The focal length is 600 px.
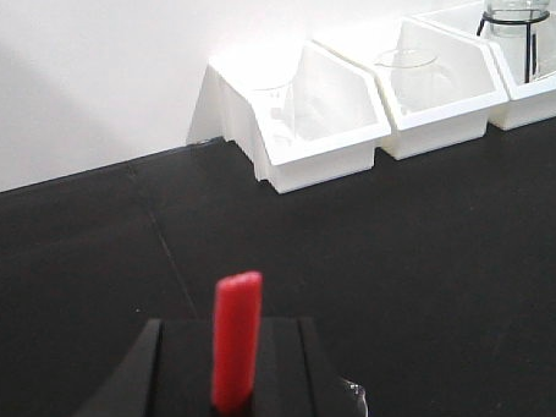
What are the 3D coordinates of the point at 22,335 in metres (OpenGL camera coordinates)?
(-0.239, -0.119, -0.551)

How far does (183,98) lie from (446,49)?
361 mm

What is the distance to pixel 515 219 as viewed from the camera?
0.644 m

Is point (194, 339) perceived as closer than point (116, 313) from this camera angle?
Yes

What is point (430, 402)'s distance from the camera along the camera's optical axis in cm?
45.3

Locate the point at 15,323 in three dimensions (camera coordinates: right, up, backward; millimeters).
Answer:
(-253, -111, -566)

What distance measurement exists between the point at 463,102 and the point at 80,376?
0.534 meters

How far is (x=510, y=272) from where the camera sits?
1.879 ft

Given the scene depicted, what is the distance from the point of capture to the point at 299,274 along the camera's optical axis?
1.947 ft

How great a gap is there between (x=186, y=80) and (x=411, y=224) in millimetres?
379

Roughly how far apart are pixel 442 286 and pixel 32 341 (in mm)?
379

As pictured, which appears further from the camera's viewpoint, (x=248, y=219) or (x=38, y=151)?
(x=38, y=151)

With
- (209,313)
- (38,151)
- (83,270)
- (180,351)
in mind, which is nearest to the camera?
(180,351)

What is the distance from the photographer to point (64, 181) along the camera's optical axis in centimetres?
81.0

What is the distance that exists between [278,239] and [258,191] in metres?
0.107

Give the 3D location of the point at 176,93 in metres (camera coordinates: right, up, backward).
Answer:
(-0.142, 0.161, -0.837)

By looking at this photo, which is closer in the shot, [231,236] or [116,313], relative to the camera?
[116,313]

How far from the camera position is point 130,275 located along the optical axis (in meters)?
0.615

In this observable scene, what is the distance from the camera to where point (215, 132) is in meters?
0.885

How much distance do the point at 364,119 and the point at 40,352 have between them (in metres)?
0.444

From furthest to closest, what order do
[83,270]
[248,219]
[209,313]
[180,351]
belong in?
[248,219]
[83,270]
[209,313]
[180,351]

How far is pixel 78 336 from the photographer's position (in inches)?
21.38

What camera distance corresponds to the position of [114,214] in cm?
72.4
